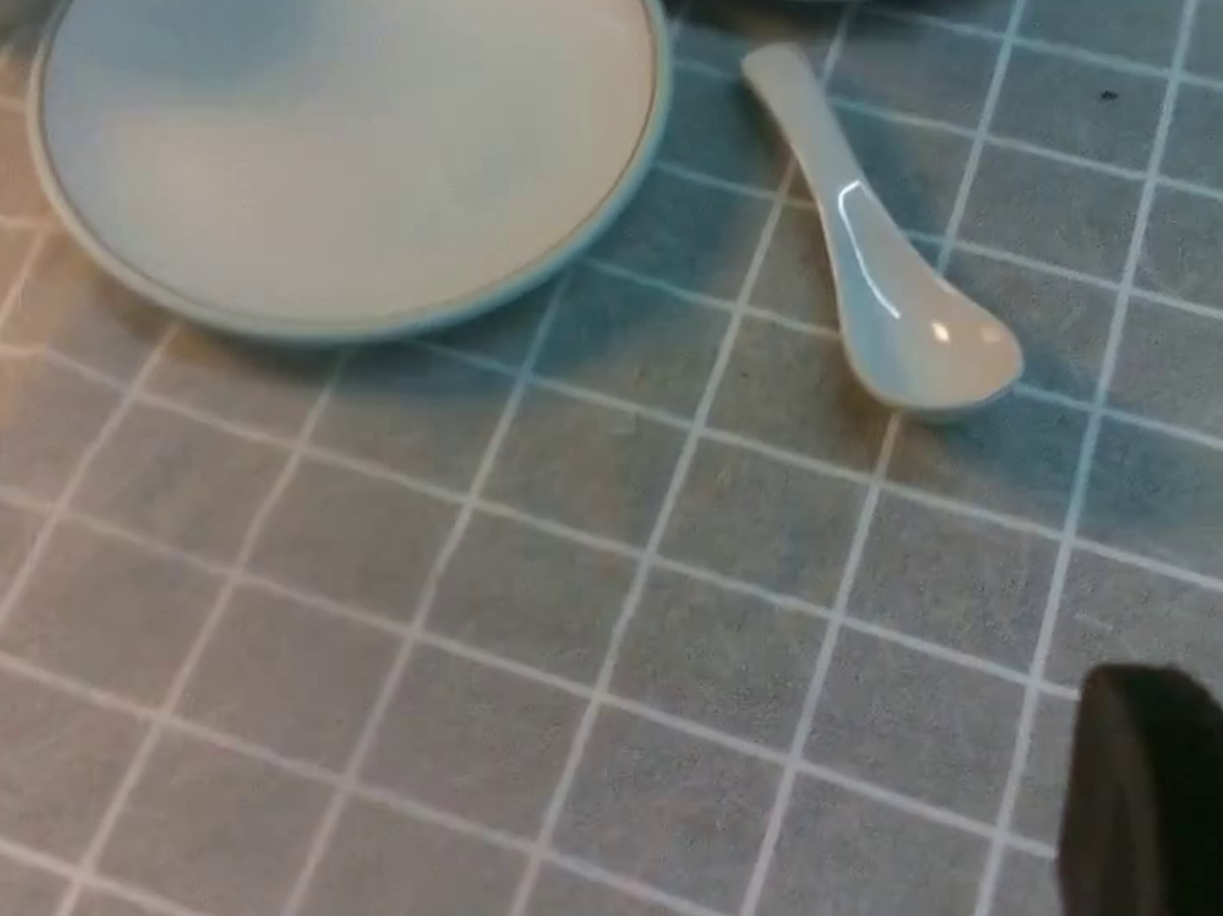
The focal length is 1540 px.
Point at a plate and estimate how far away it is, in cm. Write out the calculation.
Location: (350, 89)
Opposite edges: (32, 108), (670, 79)
Size in pixels = √((670 − 32)² + (108 − 79)²) = 639 px
Physical size ≈ 18.1 cm
Distance = focal length × physical size / size in pixels = 1540 × 18.1 / 639 = 43.6 cm
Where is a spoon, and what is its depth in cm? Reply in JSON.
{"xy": [932, 349], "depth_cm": 40.0}
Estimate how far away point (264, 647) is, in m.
0.378
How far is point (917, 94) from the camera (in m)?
0.458
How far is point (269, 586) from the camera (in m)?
0.386
